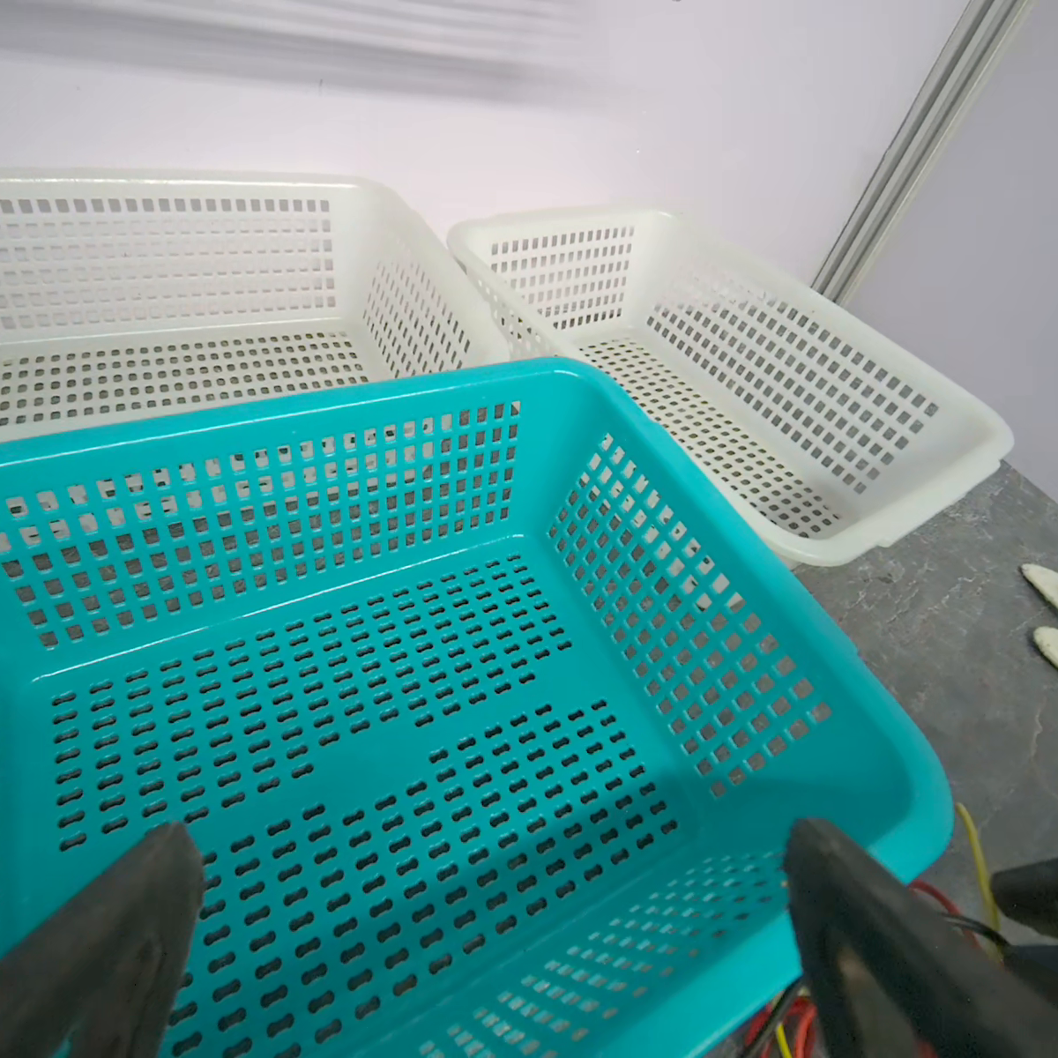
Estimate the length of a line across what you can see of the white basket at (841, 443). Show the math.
True size ≈ 35.2 cm
Opposite edges: (502, 217), (932, 514)
Size in pixels = √((932 - 502)² + (514 - 217)²) = 523 px
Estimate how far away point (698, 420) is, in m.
0.515
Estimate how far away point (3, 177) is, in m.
0.386
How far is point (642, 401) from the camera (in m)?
0.520
